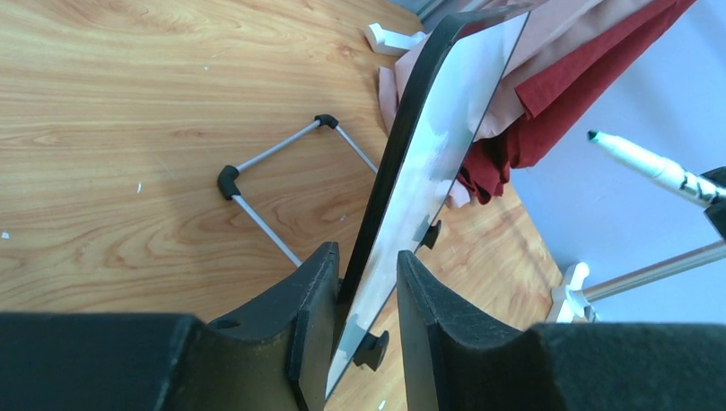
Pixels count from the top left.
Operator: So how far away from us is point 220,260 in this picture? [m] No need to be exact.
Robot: It's about 0.24 meters away.
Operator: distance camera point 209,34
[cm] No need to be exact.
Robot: Roughly 32 centimeters.
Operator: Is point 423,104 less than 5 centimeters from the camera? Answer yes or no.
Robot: no
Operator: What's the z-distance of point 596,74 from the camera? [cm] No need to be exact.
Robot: About 42 centimeters from the camera.
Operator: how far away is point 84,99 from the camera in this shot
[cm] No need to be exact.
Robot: Looks like 22 centimeters.
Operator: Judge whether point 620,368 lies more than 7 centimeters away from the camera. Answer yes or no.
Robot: no
